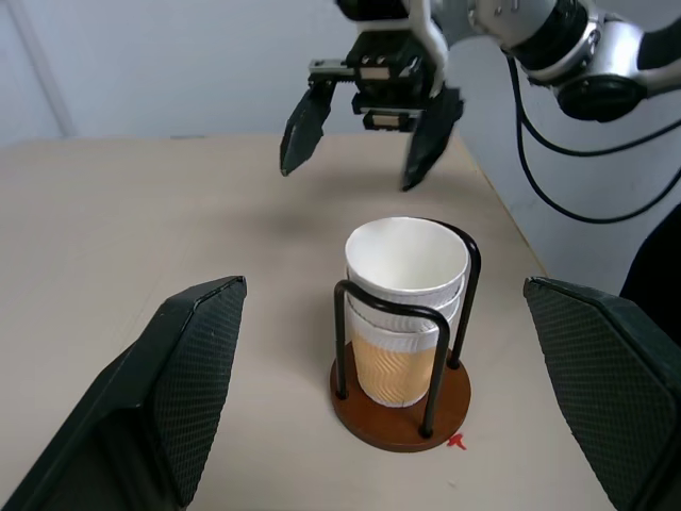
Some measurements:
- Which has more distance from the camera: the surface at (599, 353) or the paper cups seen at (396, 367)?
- the paper cups seen at (396, 367)
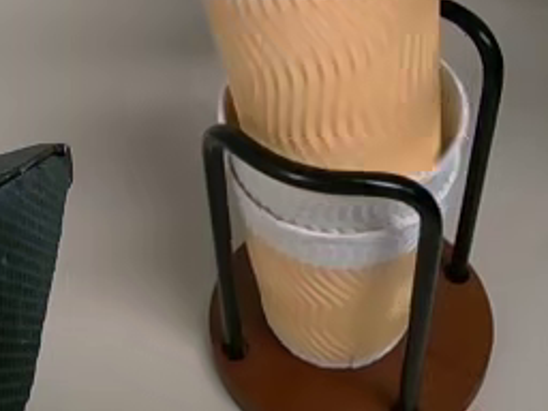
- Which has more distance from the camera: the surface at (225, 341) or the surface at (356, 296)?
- the surface at (225, 341)
